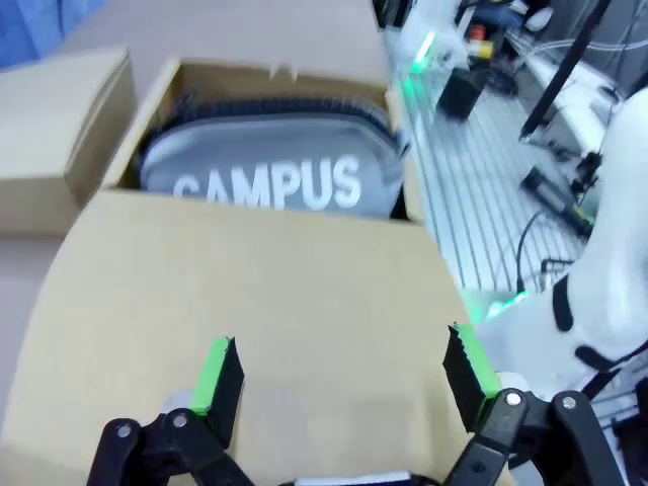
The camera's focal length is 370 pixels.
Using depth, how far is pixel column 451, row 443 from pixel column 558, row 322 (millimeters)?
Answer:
Estimated: 225 millimeters.
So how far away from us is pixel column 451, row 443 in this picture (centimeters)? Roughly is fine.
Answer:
14 centimeters from the camera.
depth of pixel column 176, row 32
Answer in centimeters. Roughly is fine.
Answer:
I'd say 51 centimeters.
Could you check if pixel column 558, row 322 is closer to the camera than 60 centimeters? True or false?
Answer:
true
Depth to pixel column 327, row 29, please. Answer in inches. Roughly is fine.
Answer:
Roughly 23 inches from the viewpoint.
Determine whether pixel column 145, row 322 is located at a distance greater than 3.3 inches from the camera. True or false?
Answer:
true
